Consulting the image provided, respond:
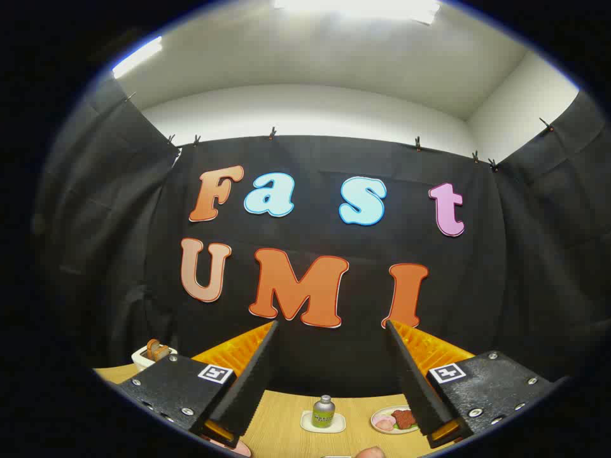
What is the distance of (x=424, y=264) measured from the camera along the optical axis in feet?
2.275

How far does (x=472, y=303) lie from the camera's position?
23.60 inches

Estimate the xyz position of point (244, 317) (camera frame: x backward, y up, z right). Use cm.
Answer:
(-74.3, -40.0, -25.9)

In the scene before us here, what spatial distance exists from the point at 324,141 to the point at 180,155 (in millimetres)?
893

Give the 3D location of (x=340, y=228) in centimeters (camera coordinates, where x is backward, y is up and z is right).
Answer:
(-78.5, 0.5, 13.1)

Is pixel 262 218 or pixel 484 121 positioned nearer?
pixel 262 218

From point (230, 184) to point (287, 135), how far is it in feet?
1.372

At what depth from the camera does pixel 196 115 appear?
133.0 cm

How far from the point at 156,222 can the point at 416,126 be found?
177.7 cm

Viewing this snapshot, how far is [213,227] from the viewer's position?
0.870 meters

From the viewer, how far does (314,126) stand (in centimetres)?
120.1

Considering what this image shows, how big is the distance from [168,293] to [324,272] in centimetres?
78.7

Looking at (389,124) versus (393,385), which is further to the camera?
(389,124)

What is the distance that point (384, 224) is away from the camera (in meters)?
0.763

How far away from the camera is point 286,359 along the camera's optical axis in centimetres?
67.2

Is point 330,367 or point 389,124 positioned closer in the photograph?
point 330,367

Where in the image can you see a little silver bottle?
(323, 411)

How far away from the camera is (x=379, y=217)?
2.541ft
